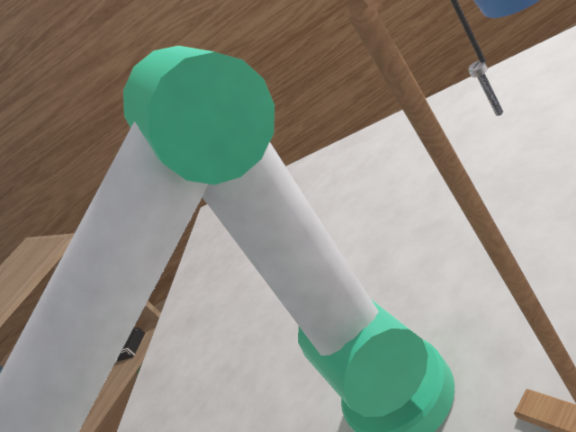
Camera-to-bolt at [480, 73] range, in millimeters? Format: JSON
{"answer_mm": 389}

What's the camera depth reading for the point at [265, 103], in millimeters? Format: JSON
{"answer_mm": 466}

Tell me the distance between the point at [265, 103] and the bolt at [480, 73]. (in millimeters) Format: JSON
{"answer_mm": 161}

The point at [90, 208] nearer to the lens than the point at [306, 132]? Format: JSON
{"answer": true}

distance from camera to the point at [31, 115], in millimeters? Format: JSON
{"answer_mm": 2438}

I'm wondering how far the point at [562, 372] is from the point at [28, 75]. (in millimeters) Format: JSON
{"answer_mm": 2343}

